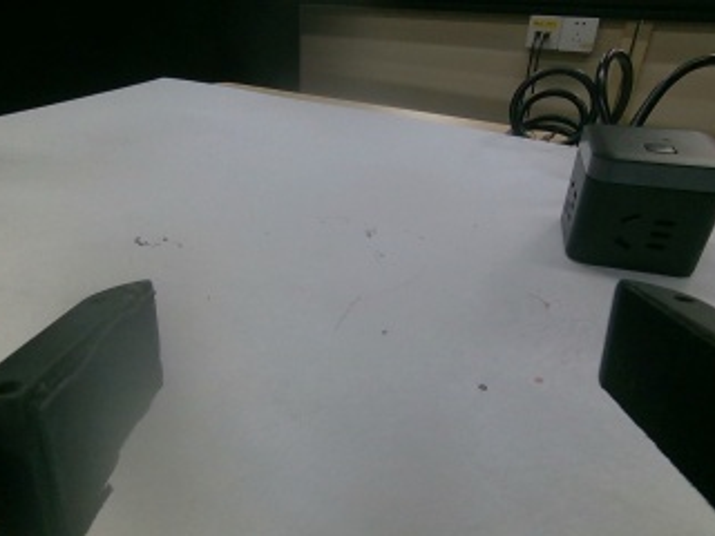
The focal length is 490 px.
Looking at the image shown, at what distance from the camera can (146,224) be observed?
0.290m

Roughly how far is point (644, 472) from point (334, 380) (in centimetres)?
10.3

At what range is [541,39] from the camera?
1.321 metres

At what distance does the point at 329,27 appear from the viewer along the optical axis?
1.586 metres

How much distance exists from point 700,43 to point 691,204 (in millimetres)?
1296

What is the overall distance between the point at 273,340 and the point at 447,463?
0.085 meters

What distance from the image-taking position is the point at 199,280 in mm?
239

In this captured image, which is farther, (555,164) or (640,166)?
(555,164)

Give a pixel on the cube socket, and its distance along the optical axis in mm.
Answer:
(649, 195), 227 mm

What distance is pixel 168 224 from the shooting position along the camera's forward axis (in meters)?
0.290

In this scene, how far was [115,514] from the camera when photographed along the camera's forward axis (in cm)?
13.6

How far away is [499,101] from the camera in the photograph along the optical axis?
1452 mm

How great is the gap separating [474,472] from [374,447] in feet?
0.104

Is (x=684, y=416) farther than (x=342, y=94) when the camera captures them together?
No

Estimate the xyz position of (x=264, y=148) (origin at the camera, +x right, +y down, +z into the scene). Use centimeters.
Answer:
(-7.8, -10.1, 40.6)

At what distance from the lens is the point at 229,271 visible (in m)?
0.246

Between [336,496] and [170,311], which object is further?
[170,311]

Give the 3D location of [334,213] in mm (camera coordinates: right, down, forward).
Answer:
(-15, -34, 303)
